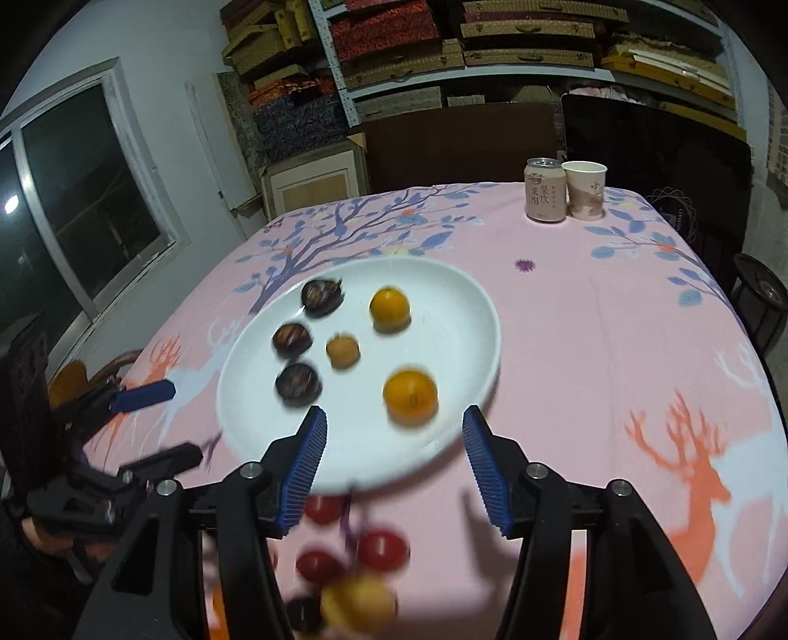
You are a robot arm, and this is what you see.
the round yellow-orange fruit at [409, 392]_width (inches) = 1.4
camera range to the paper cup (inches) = 12.9
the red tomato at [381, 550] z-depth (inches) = 5.4
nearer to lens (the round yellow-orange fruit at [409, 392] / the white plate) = round yellow-orange fruit
